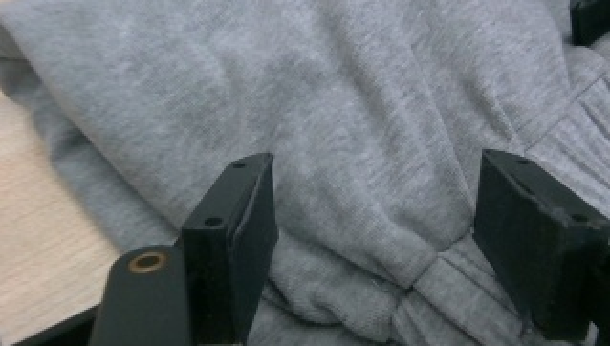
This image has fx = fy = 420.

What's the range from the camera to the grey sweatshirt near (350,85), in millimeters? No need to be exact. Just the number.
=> 113
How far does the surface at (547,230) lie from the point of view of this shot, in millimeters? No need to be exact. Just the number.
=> 65
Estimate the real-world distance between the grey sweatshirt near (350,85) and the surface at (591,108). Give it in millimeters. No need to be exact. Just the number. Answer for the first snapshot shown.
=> 69
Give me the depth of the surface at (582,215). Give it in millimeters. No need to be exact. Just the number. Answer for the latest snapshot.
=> 63
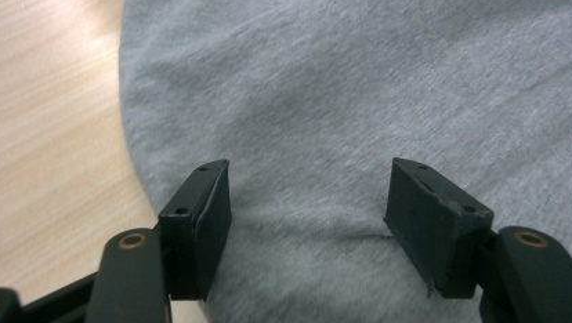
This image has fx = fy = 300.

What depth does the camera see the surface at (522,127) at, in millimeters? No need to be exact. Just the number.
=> 108
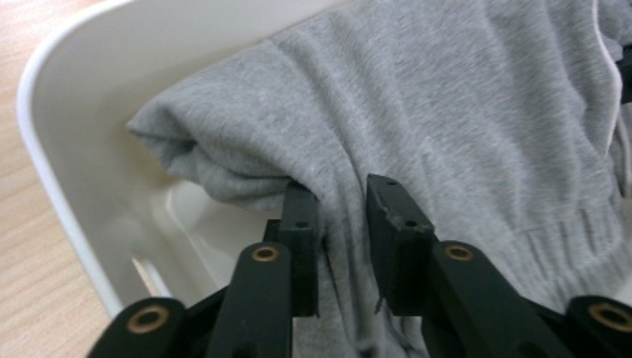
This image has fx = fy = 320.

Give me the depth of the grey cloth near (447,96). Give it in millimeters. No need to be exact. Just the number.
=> 145
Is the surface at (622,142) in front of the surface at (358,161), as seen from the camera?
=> nope
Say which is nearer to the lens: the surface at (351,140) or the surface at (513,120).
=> surface at (351,140)
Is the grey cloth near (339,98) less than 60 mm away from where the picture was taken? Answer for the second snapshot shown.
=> nope
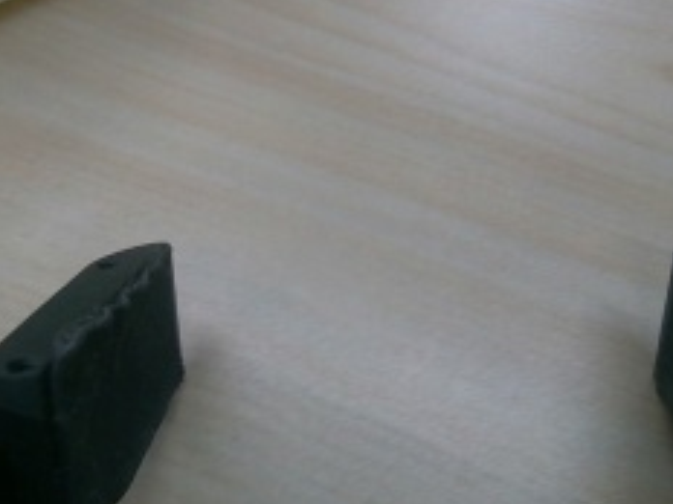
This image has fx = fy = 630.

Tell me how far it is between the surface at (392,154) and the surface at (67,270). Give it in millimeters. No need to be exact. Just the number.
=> 67
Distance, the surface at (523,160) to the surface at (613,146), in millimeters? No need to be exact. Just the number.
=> 20
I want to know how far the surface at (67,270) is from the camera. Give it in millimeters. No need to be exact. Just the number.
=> 120
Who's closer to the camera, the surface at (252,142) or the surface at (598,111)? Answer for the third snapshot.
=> surface at (252,142)
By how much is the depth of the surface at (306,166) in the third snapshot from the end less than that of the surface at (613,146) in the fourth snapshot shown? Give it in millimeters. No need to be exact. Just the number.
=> 29
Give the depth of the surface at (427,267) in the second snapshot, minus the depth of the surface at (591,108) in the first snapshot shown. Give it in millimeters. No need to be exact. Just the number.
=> -34
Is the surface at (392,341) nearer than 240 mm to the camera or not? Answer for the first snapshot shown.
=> yep
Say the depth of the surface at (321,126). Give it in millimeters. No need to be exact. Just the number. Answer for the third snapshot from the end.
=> 107
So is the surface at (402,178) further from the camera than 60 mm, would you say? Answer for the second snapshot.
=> yep
